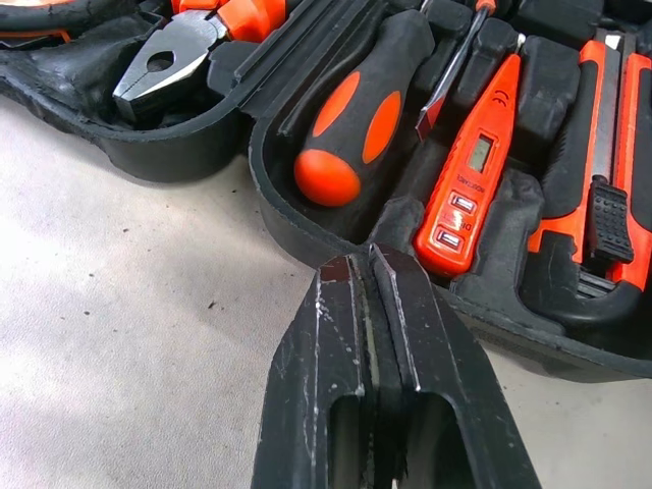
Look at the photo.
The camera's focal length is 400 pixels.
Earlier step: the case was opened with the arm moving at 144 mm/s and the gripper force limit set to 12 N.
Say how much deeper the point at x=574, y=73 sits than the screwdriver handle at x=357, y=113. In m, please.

0.03

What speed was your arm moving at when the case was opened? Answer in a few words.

144 mm/s

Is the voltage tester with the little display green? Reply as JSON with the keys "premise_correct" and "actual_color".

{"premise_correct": false, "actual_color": "orange-red"}

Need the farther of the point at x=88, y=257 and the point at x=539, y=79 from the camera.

point at x=539, y=79

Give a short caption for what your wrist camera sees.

Gripper beside an open tool kit

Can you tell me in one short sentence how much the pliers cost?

I can't tell the price of the pliers from this photo.

